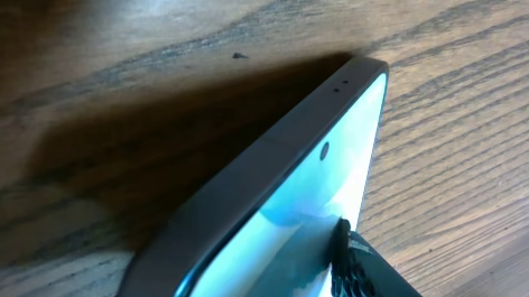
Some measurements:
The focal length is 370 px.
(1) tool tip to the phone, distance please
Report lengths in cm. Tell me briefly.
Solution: Straight-line range from the fingertips to the phone: 3.9 cm.
